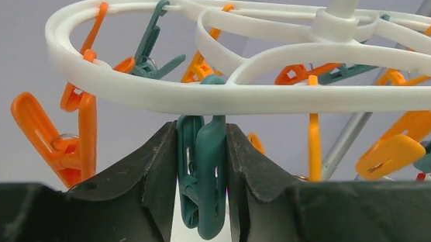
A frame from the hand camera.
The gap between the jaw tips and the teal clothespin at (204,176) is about 3.3 centimetres.
